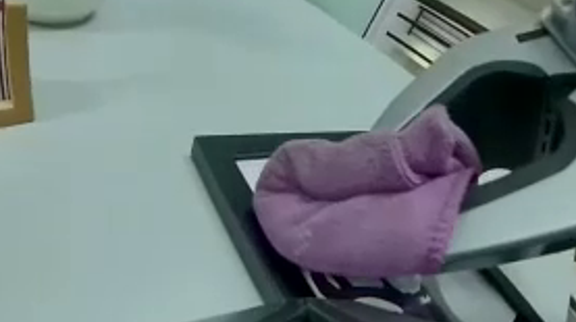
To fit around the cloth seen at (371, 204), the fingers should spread 4.8 centimeters.
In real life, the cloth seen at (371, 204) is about 7.8 centimeters long.
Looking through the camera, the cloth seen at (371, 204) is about 10.1 centimeters away.
